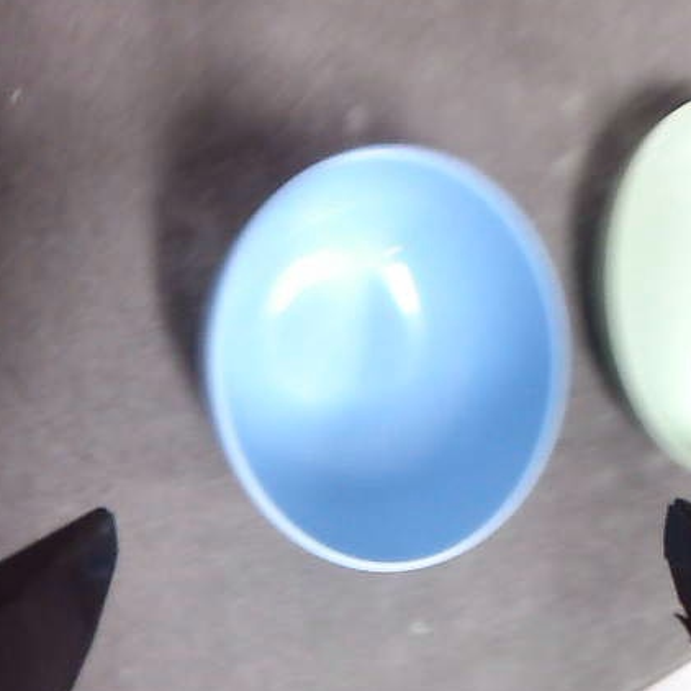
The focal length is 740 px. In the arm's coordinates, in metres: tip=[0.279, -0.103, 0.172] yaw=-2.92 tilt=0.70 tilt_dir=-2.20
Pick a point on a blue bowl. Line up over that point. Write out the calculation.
Blue bowl: pixel (387, 365)
Spot straight below the gripper: (157, 465)
Gap right in the picture ~ 0.087 m
Gap up in the picture ~ 0.036 m
Picture right, in the arm's axes = (cos(yaw), sin(yaw)) = (cos(-2.92), sin(-2.92)) = (-0.976, -0.220)
Picture up, in the arm's axes = (-sin(yaw), cos(yaw)) = (0.220, -0.976)
Move = gap right * picture right + gap up * picture up = 0.087 * (-0.976, -0.220) + 0.036 * (0.220, -0.976) = (-0.077, -0.054) m
Target = tip + move = (0.279, -0.103) + (-0.077, -0.054) = (0.202, -0.157) m
Length of the move = sqrt((-0.077)**2 + (-0.054)**2) = 0.094 m
Lined up already (within 0.02 m)? 0.094 >= 0.02, so no
